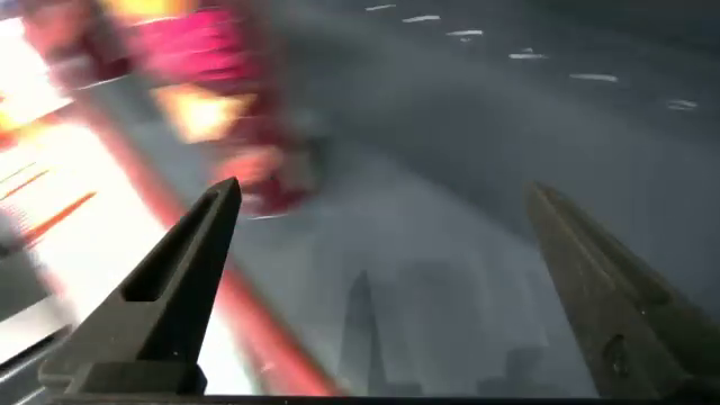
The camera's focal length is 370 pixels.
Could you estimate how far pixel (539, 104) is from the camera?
~31.5 cm
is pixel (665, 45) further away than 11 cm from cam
yes
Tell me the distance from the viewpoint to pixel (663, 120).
~27.2 cm
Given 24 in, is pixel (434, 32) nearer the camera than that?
yes
